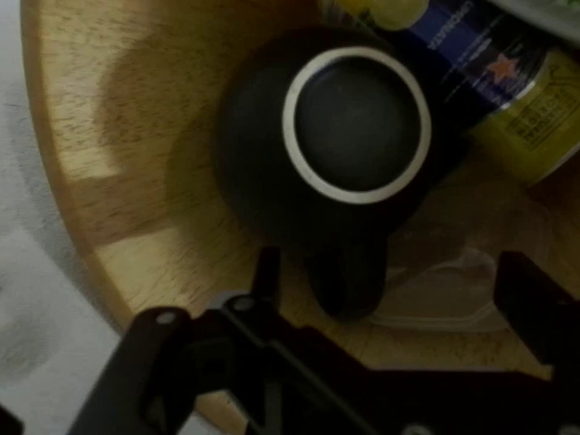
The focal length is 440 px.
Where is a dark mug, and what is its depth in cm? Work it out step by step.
Location: (261, 176)
Edge pixels: (245, 59), (400, 225)
Span in pixels = sqrt((400 - 245)^2 + (225 - 59)^2) = 227 px
Physical span: about 9.4 cm
Distance = focal length * physical span / span in pixels = 440 * 9.4 / 227 = 18.2 cm
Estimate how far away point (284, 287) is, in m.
0.23
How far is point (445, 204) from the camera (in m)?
0.22
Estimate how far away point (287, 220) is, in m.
0.18
